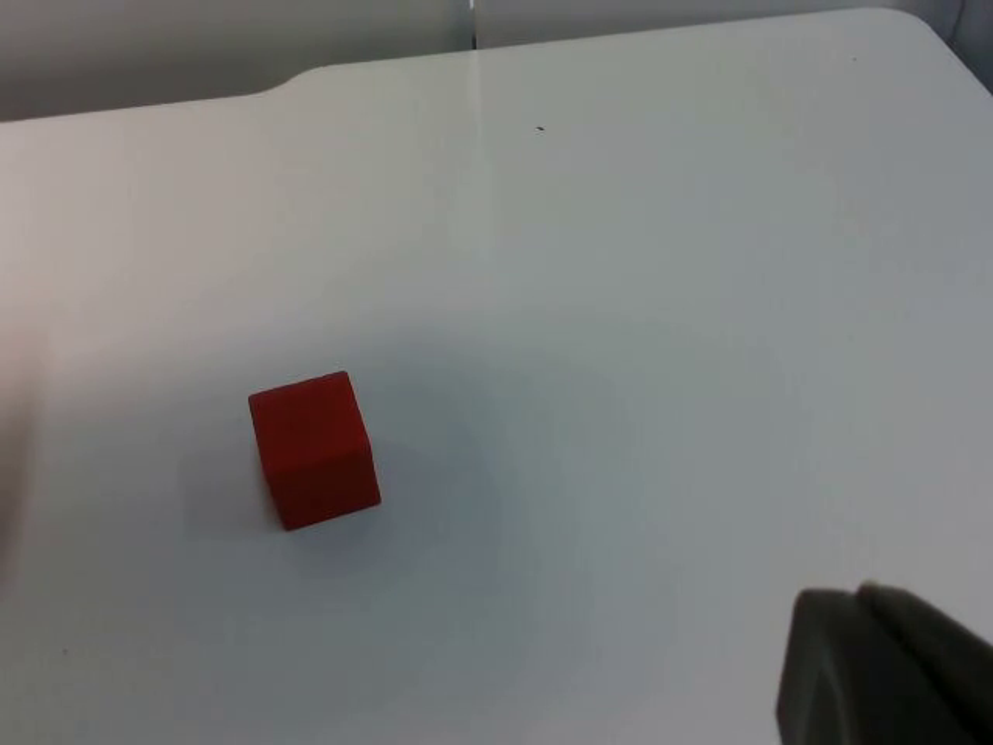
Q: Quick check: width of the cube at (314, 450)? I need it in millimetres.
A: I'd put it at 50 millimetres.
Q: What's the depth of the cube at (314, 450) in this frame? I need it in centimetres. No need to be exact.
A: Depth: 43 centimetres.
